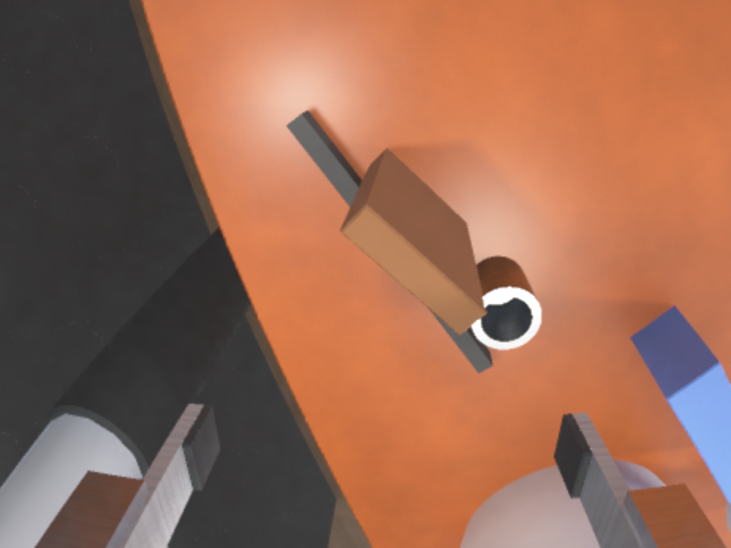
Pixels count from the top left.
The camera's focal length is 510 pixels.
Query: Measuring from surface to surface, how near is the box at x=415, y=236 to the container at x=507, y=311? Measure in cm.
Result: 1.8 centimetres
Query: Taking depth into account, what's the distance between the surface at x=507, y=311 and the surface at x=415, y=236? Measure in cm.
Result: 10.1 centimetres
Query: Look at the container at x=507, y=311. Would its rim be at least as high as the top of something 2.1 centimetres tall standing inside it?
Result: yes
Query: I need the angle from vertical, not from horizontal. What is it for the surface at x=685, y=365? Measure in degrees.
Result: 0 degrees
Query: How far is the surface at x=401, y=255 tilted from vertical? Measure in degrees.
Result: 90 degrees
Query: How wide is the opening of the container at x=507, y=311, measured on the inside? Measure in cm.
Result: 2.3 centimetres
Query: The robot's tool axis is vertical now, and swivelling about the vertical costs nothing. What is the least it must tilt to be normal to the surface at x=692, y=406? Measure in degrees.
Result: 0 degrees
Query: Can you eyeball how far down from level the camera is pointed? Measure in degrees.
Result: 64 degrees
